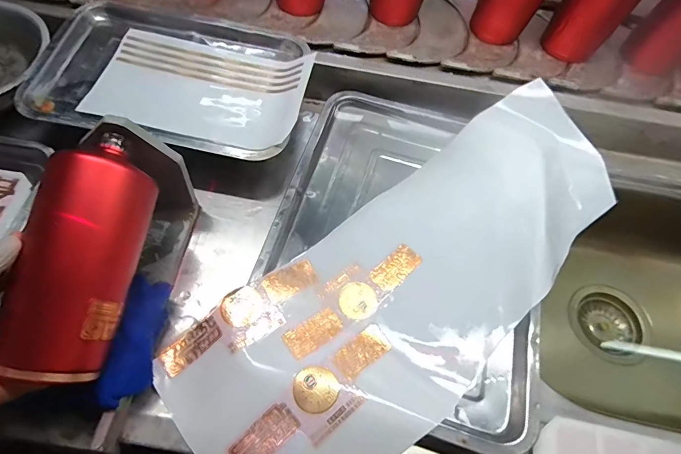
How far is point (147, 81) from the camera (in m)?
0.45
